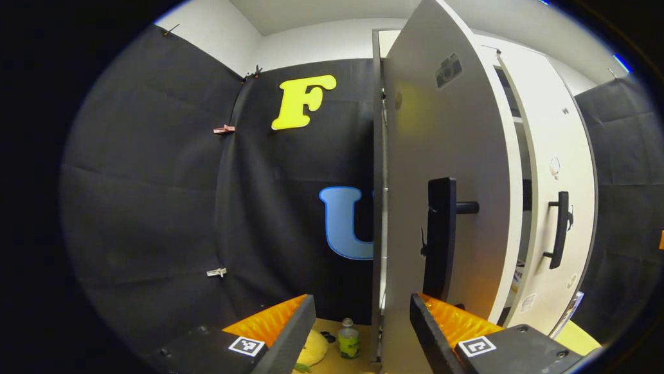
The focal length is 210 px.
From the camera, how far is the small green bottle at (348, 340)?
about 45.5 centimetres
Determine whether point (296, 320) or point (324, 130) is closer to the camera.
point (296, 320)
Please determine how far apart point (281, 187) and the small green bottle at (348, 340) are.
about 69.0 centimetres
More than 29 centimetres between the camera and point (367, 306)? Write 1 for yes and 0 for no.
1
